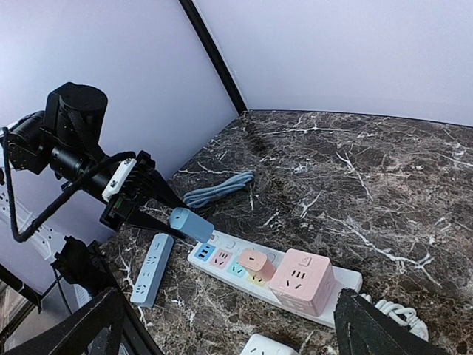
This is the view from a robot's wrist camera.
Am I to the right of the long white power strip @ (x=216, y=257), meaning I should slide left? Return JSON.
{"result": true}
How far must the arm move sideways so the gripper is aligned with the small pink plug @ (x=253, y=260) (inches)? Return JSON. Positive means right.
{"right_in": 1.3}
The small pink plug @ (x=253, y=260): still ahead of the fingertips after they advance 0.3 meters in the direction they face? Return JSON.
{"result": false}
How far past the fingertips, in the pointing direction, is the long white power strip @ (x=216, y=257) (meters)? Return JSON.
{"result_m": 0.263}
